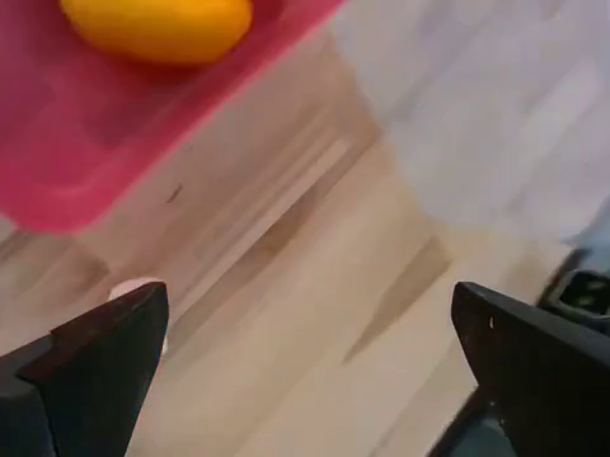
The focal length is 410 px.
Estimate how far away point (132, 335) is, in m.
0.086
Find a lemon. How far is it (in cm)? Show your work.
Pixel: (179, 32)
Endpoints: (79, 33), (244, 33)
Apparent size = 244 − 79 = 165 px
Physical size ≈ 6.6 cm
Distance = focal length × physical size ÷ apparent size = 410 × 6.6 ÷ 165 = 16.4 cm
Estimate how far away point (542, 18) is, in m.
0.318
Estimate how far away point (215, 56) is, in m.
0.185
